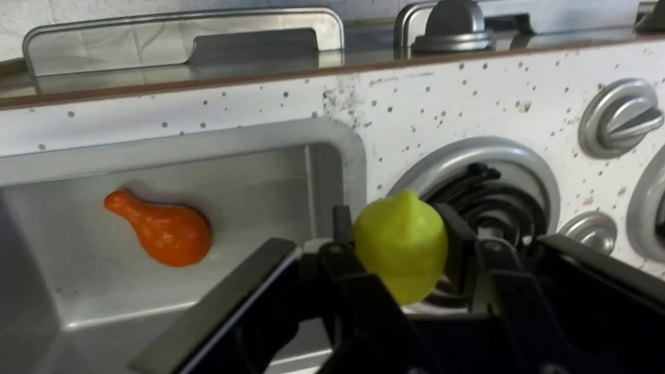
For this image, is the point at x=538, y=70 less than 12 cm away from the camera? No.
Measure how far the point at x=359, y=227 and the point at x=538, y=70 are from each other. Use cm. 17.2
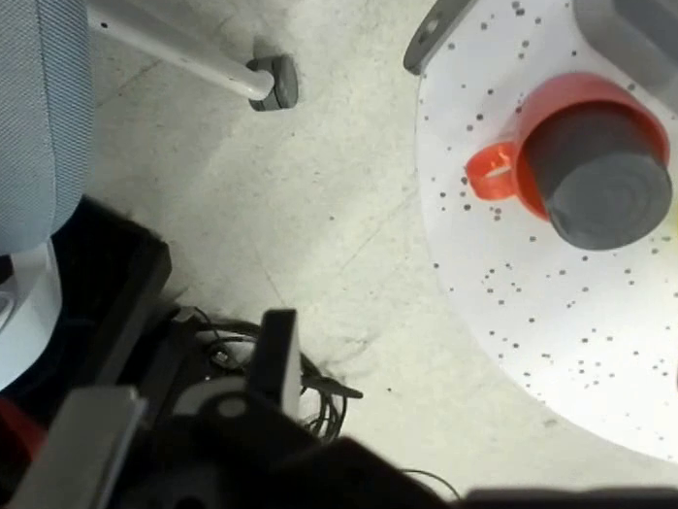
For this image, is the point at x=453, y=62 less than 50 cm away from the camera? Yes.
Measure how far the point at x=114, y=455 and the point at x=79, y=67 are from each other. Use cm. 40.8
